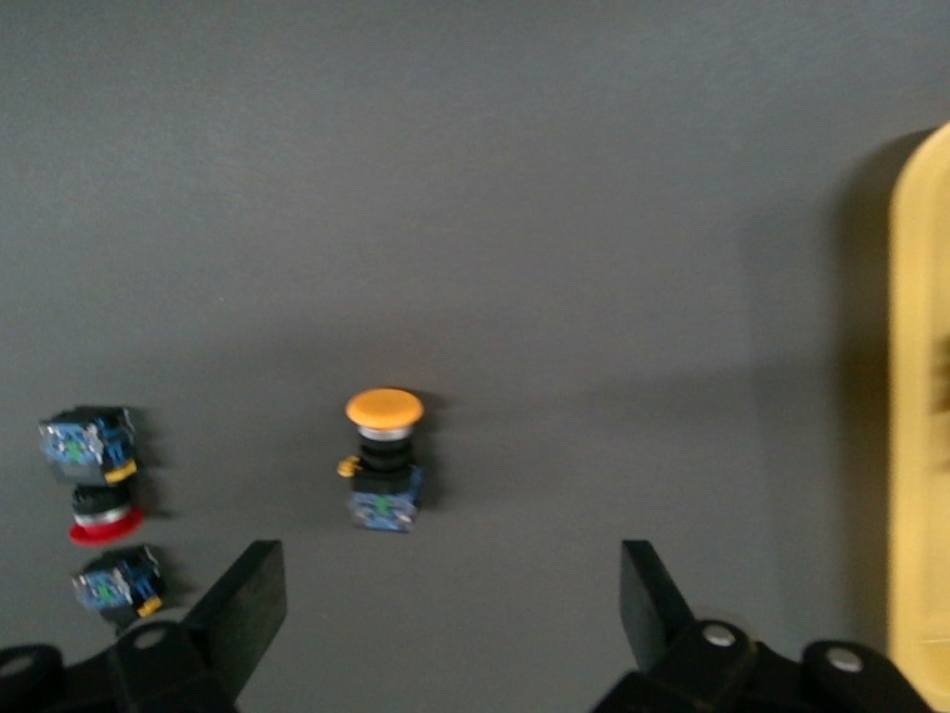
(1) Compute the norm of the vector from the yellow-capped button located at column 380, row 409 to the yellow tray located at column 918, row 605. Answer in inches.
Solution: 12.2 inches
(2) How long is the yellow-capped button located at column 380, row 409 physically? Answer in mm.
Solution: 41 millimeters
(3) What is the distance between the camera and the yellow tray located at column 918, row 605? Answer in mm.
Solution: 309 millimeters
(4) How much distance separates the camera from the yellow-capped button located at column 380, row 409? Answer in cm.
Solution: 30.8 centimeters
